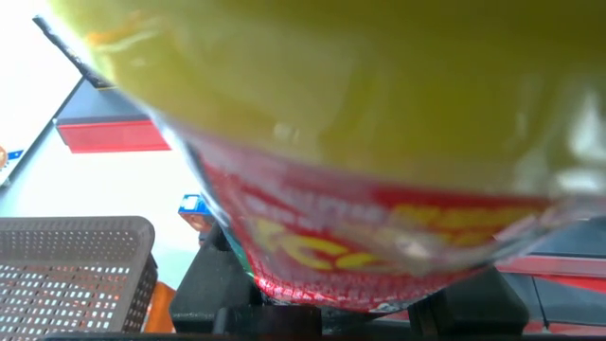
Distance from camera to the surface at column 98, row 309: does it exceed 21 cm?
yep
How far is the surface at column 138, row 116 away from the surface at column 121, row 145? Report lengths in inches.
roughly 1.9 in
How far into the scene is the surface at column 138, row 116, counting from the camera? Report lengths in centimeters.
It's about 37.6 cm away.
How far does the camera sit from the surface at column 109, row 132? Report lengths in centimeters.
Its depth is about 38.3 cm.
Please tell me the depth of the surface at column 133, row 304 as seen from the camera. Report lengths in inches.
I'd say 12.6 in.
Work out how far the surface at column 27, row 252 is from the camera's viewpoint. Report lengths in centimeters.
Roughly 40.7 cm from the viewpoint.
